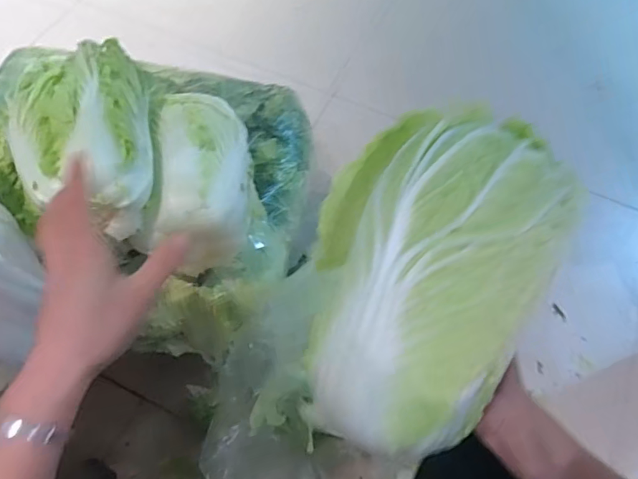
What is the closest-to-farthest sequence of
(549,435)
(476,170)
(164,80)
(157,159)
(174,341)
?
1. (476,170)
2. (549,435)
3. (157,159)
4. (174,341)
5. (164,80)

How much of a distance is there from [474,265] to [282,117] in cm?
59.1

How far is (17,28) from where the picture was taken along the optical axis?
124.4 centimetres

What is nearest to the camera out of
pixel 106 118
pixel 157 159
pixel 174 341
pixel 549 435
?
pixel 549 435

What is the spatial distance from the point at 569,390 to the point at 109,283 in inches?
33.16

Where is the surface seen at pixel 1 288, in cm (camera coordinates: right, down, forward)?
(-24.9, 3.8, 39.0)

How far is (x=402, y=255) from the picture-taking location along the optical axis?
1.078ft

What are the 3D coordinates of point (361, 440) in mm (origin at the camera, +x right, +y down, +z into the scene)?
(31, 145, 352)

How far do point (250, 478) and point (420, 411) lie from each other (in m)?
0.423

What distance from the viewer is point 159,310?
0.703m

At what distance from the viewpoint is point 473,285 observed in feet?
1.038

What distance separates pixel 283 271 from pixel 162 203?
0.768 ft

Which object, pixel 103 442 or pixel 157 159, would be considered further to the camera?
pixel 103 442

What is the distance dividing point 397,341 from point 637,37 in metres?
1.457

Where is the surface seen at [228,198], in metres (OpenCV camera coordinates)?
(-0.112, -0.052, 0.607)

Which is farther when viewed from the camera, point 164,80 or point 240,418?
point 164,80

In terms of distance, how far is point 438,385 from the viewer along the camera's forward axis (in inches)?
12.99

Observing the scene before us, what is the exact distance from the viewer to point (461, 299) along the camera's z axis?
0.318 meters

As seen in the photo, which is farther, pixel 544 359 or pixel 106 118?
pixel 544 359

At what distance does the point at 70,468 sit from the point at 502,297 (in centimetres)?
81.4

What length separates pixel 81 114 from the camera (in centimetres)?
54.4

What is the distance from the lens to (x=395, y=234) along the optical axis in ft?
1.099

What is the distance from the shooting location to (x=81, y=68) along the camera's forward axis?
0.584 meters
